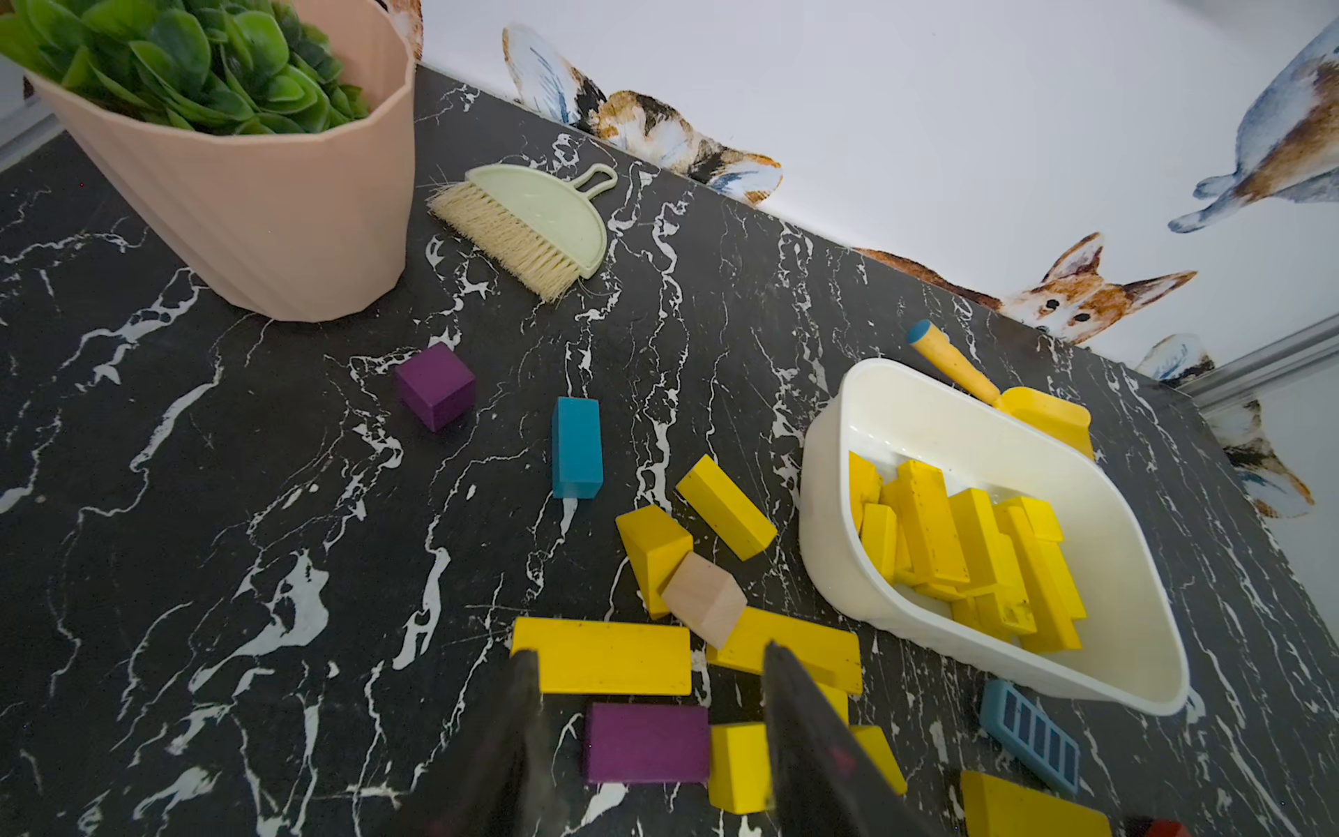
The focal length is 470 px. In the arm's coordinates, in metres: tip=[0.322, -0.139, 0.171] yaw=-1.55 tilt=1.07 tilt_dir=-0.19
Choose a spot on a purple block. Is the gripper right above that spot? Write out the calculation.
Purple block: pixel (648, 742)
Going straight down, the gripper lands at: (536, 702)
Offset right in the image ≈ 0.051 m
Offset up in the image ≈ -0.015 m
Image right, in the arm's axes = (cos(yaw), sin(yaw)) = (cos(-1.55), sin(-1.55)) = (0.021, -1.000)
Image up, in the arm's axes = (-sin(yaw), cos(yaw)) = (1.000, 0.021)
Move = offset right × image right + offset up × image up = 0.051 × (0.021, -1.000) + (-0.015) × (1.000, 0.021) = (-0.014, -0.051) m
Target = tip + move = (0.322, -0.139) + (-0.014, -0.051) = (0.308, -0.190) m
Distance to move = √((-0.014)² + (-0.051)²) = 0.053 m
Lined up (within 0.02 m)? 0.053 ≥ 0.02, so no
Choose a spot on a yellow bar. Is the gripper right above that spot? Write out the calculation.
Yellow bar: pixel (597, 658)
Going straight down, the gripper lands at: (536, 702)
Offset right in the image ≈ 0.024 m
Offset up in the image ≈ 0.017 m
Image right, in the arm's axes = (cos(yaw), sin(yaw)) = (cos(-1.55), sin(-1.55)) = (0.021, -1.000)
Image up, in the arm's axes = (-sin(yaw), cos(yaw)) = (1.000, 0.021)
Move = offset right × image right + offset up × image up = 0.024 × (0.021, -1.000) + 0.017 × (1.000, 0.021) = (0.018, -0.024) m
Target = tip + move = (0.322, -0.139) + (0.018, -0.024) = (0.340, -0.163) m
Distance to move = √(0.018² + (-0.024)²) = 0.030 m
Lined up (within 0.02 m)? 0.030 ≥ 0.02, so no
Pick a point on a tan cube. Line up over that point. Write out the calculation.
Tan cube: pixel (704, 597)
Going straight down, the gripper lands at: (536, 702)
Offset right in the image ≈ 0.071 m
Offset up in the image ≈ 0.042 m
Image right, in the arm's axes = (cos(yaw), sin(yaw)) = (cos(-1.55), sin(-1.55)) = (0.021, -1.000)
Image up, in the arm's axes = (-sin(yaw), cos(yaw)) = (1.000, 0.021)
Move = offset right × image right + offset up × image up = 0.071 × (0.021, -1.000) + 0.042 × (1.000, 0.021) = (0.043, -0.070) m
Target = tip + move = (0.322, -0.139) + (0.043, -0.070) = (0.365, -0.209) m
Distance to move = √(0.043² + (-0.070)²) = 0.082 m
Lined up before moving (within 0.02 m)? 0.082 ≥ 0.02, so no
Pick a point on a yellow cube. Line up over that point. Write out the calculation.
Yellow cube: pixel (713, 495)
Going straight down, the gripper lands at: (536, 702)
Offset right in the image ≈ 0.086 m
Offset up in the image ≈ 0.098 m
Image right, in the arm's axes = (cos(yaw), sin(yaw)) = (cos(-1.55), sin(-1.55)) = (0.021, -1.000)
Image up, in the arm's axes = (-sin(yaw), cos(yaw)) = (1.000, 0.021)
Move = offset right × image right + offset up × image up = 0.086 × (0.021, -1.000) + 0.098 × (1.000, 0.021) = (0.100, -0.084) m
Target = tip + move = (0.322, -0.139) + (0.100, -0.084) = (0.422, -0.223) m
Distance to move = √(0.100² + (-0.084)²) = 0.131 m
Lined up before moving (within 0.02 m)? 0.131 ≥ 0.02, so no
